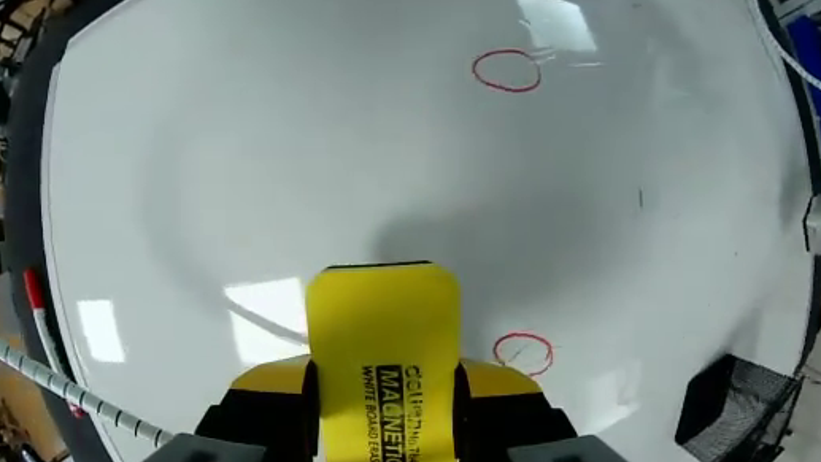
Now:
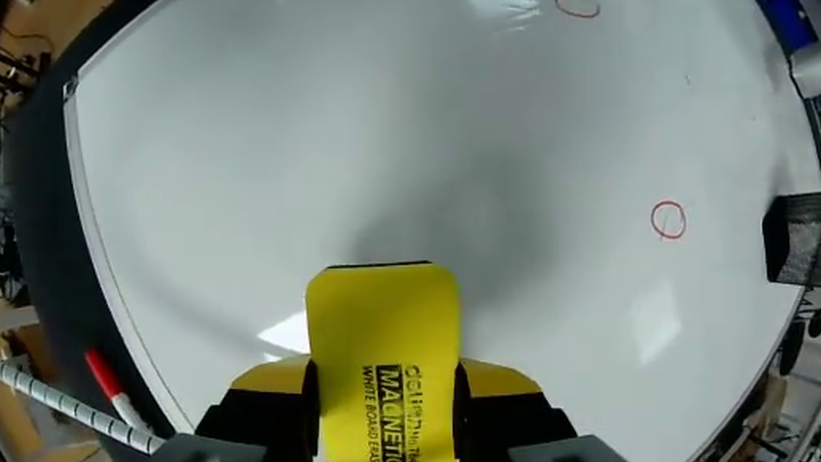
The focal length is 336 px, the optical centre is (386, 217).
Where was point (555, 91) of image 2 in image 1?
[409, 175]
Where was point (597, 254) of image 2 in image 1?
hidden
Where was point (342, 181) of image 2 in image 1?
[183, 210]
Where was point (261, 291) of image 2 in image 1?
[122, 272]
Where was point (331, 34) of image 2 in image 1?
[219, 71]
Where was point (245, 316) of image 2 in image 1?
[111, 286]
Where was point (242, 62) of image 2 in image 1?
[155, 81]
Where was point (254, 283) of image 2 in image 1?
[120, 265]
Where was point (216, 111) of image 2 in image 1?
[128, 121]
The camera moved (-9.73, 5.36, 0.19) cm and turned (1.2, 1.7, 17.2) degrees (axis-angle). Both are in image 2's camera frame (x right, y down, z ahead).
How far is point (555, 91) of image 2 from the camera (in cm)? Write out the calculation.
Same point in image 1: (409, 175)
Lens distortion: too large to triangulate
Depth by eye: about 16.7 cm
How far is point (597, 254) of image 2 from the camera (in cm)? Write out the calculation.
Same point in image 1: hidden, so can't triangulate
Depth by eye: about 16.3 cm
